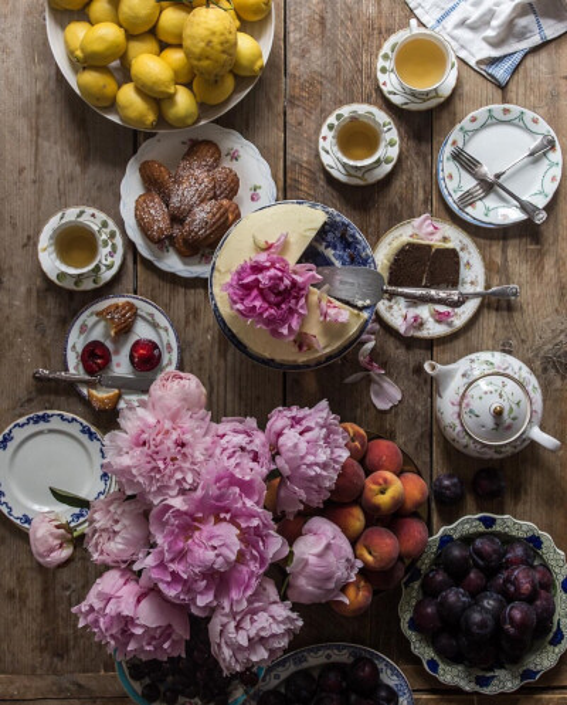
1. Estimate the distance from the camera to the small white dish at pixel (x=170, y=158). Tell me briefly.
Depth: 1.95 metres.
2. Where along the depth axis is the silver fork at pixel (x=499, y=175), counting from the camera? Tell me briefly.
Its depth is about 1.96 metres.
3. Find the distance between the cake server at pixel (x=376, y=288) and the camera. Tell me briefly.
Maybe 1.80 metres.
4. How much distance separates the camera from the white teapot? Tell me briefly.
Somewhere near 1.82 metres.
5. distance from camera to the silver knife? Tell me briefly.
That's 1.93 metres.
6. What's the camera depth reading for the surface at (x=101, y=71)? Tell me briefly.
I'd estimate 1.90 metres.
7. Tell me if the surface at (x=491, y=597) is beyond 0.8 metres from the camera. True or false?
True.
